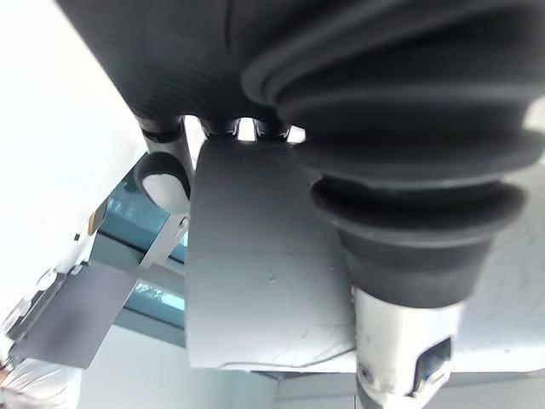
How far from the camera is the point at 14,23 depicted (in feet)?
0.625

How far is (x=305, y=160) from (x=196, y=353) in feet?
0.240

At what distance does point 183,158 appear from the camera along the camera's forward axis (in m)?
0.109

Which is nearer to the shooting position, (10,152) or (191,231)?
(191,231)

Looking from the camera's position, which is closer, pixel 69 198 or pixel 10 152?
pixel 10 152

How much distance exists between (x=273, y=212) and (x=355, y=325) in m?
0.045

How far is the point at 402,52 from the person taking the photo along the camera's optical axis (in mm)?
44

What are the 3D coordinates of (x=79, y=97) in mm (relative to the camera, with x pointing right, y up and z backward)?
(-258, 147, -330)

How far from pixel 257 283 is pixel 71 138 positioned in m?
0.419

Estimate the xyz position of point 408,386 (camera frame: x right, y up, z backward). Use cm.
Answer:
(3.3, -4.5, -6.7)

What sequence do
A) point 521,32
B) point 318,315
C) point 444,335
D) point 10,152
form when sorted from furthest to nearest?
point 10,152 → point 318,315 → point 444,335 → point 521,32

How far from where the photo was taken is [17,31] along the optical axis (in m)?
0.197

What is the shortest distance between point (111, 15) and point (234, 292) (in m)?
0.075

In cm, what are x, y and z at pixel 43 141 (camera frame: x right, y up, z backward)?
(-28.2, 8.4, -30.5)

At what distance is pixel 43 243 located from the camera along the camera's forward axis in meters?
0.456

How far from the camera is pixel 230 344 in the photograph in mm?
85

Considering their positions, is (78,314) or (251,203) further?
(78,314)

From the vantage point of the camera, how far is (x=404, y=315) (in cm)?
6.1

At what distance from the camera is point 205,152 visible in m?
0.093

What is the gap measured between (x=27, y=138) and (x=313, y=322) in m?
0.361

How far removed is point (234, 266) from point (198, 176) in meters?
0.033

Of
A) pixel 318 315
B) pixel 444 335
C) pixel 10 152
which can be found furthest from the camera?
pixel 10 152

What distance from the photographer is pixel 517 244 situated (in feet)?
0.266
